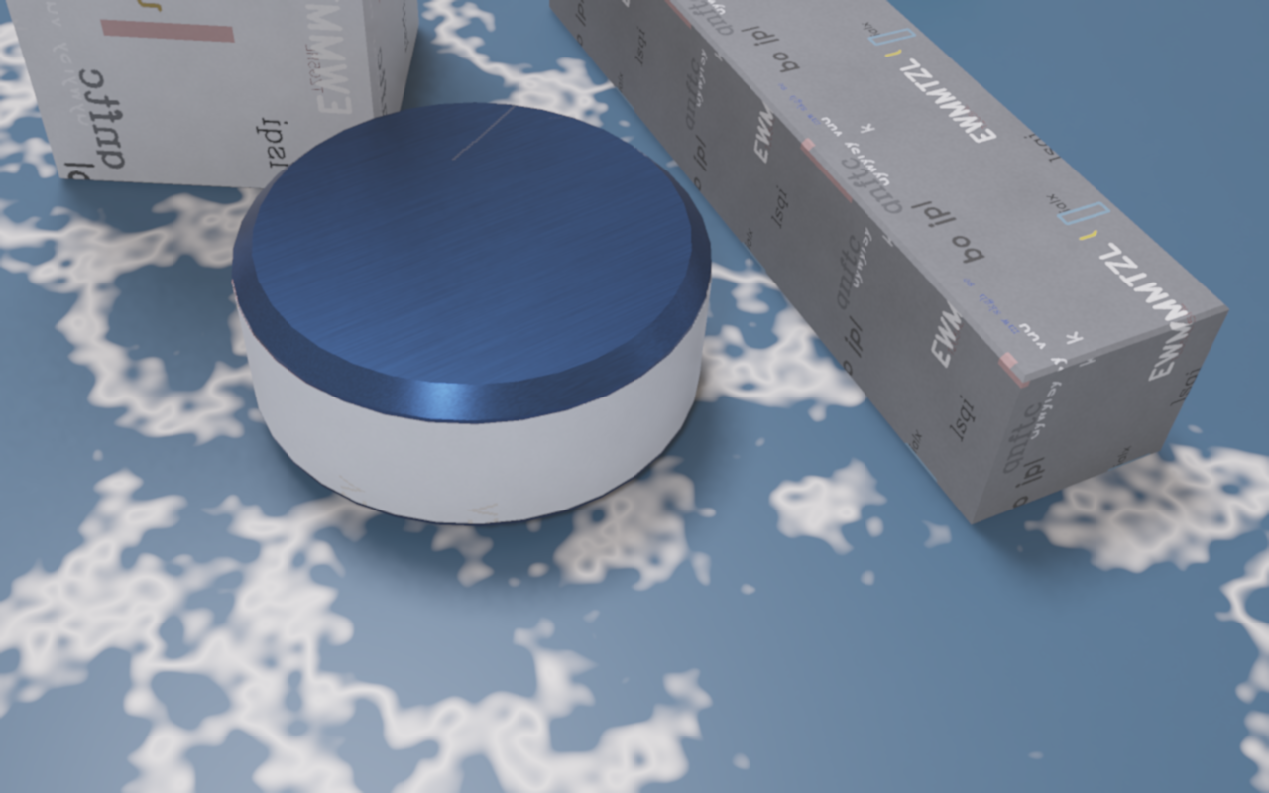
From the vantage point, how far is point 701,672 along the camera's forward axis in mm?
227

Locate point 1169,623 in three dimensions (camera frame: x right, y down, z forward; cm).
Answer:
(9.1, 3.9, 23.9)

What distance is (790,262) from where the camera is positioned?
284mm

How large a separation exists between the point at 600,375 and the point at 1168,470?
0.114 meters

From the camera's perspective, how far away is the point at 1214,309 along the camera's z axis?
0.781 feet

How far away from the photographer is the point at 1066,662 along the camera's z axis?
0.232 m

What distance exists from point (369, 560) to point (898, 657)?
9.1cm

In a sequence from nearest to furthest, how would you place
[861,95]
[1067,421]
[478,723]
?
[478,723] < [1067,421] < [861,95]

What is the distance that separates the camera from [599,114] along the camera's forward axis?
0.333 meters

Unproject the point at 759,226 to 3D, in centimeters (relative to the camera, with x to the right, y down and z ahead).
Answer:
(2.6, -3.5, 29.1)

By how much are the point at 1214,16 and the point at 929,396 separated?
0.195m

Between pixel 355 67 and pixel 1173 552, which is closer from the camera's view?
pixel 1173 552

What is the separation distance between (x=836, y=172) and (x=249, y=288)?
0.108 m

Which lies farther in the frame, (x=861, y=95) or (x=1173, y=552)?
(x=861, y=95)

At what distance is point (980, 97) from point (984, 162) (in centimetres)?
2.2

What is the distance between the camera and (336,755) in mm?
213

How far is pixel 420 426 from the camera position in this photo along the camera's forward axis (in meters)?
0.222

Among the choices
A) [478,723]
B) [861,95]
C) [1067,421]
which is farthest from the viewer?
[861,95]

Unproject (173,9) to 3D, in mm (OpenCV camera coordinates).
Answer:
(-91, -76, 274)

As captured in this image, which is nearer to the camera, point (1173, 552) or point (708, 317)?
point (1173, 552)

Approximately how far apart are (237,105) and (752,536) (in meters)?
0.141

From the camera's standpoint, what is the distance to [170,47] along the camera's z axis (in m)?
0.280

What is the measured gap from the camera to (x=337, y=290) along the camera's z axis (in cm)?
23.4
